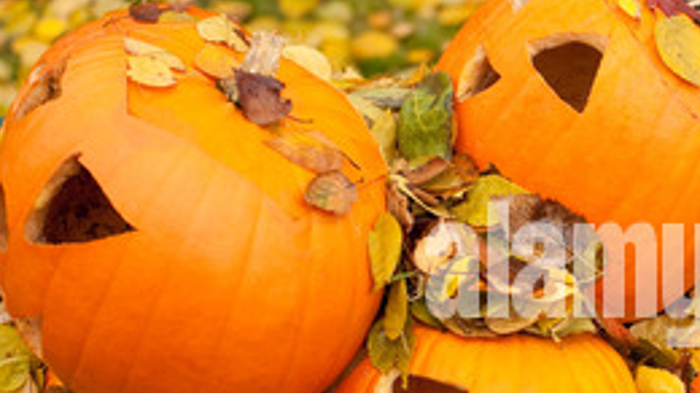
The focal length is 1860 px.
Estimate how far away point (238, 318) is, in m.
1.09
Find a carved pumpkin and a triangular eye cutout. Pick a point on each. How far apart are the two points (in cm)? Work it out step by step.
Carved pumpkin: pixel (179, 227), depth ≈ 107.5 cm
Triangular eye cutout: pixel (74, 208), depth ≈ 112.8 cm
Offset across the image ≈ 7.6 cm
Depth offset = 112.8 - 107.5 = 5.3 cm
Distance = √(offset across the image² + depth offset²) = √(7.6² + 5.3²) = 9.3 cm
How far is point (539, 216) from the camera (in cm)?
118.8
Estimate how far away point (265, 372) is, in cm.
112.1
